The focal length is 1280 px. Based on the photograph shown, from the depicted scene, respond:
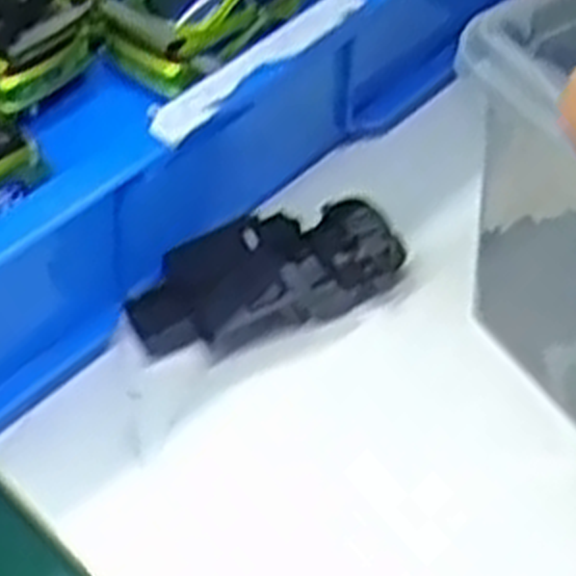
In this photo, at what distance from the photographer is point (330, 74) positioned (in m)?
0.50

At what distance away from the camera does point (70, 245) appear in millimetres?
461

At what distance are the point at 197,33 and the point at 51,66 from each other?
6.1 cm

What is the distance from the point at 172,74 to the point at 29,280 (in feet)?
0.40

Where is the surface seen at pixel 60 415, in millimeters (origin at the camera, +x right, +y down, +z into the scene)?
(-77, 43, 427)

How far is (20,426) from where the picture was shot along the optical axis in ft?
1.39

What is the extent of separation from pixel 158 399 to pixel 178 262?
0.06 metres

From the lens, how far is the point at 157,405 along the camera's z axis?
433 mm

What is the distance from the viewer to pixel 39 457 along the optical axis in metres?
0.42

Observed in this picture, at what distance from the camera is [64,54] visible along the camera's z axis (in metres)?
0.53

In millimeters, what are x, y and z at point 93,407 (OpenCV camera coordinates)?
(-66, 40, 429)

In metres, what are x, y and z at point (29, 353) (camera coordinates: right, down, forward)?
(-0.090, 0.023, 0.443)

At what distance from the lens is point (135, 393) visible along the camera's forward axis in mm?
435

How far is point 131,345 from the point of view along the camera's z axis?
0.45m

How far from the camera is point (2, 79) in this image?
1.684 ft

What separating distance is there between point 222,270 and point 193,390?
45 mm

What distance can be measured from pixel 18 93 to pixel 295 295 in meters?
0.15
